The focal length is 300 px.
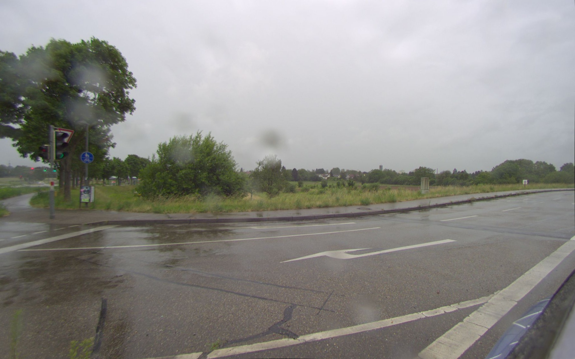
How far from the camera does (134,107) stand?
63.4 feet

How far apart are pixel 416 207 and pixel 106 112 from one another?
1832cm

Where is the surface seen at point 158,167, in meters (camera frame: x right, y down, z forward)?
(-9.14, -0.61, 21.79)

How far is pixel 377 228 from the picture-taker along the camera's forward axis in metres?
9.35

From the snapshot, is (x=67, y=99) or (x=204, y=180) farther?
(x=204, y=180)

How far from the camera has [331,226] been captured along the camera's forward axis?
32.8ft

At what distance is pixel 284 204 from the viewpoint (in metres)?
14.9

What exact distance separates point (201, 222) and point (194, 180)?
1128 centimetres

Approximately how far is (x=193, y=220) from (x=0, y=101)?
12603 millimetres

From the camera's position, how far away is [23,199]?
22743 mm

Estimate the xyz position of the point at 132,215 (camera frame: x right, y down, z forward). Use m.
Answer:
(-6.14, 1.54, 12.08)

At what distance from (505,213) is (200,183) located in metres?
18.2

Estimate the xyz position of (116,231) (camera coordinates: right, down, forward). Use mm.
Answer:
(-5160, 1645, 9148)

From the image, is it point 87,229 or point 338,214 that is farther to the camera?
point 338,214

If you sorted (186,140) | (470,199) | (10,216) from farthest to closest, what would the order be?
(186,140), (470,199), (10,216)

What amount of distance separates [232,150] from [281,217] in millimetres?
12441

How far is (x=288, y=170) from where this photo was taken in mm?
49524

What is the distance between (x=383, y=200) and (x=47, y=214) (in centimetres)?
1664

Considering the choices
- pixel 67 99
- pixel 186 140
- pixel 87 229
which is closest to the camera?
pixel 87 229

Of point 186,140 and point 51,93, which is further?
point 186,140

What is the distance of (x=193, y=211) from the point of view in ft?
44.6

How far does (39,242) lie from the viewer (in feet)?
24.7

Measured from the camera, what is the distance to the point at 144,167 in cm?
2324
